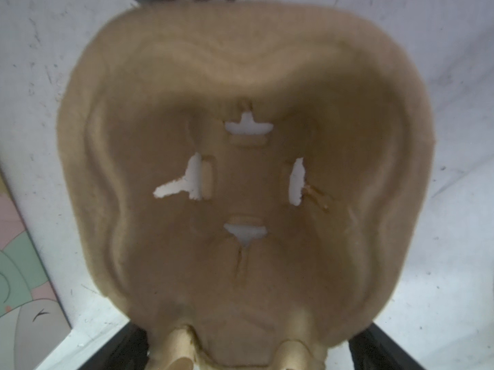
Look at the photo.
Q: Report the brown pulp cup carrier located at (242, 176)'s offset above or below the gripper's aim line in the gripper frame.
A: Up by 0.046m.
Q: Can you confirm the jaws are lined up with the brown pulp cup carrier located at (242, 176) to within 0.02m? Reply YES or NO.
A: NO.
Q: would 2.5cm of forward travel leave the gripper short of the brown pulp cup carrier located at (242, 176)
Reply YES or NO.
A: YES.
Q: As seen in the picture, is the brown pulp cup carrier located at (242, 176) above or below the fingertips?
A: Above.
